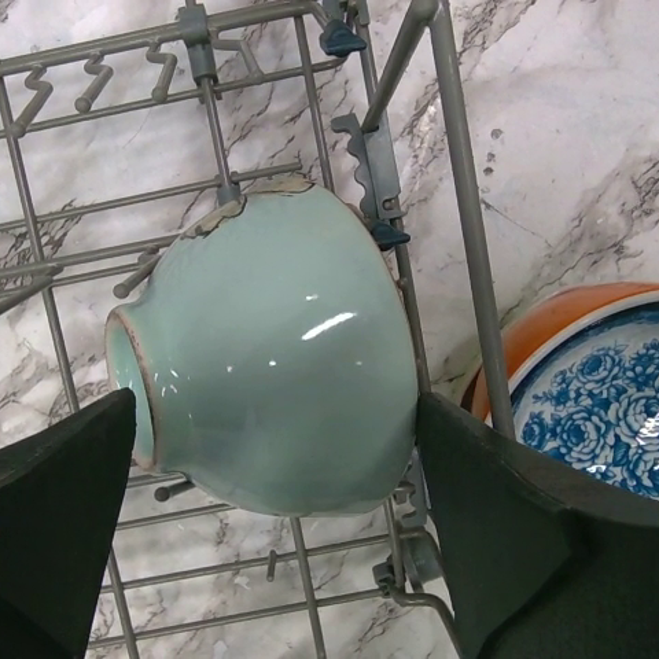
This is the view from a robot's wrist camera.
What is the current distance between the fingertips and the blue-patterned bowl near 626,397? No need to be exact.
164 millimetres
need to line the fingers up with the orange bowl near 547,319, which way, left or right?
right
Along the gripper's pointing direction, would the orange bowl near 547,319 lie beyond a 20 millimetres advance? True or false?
true
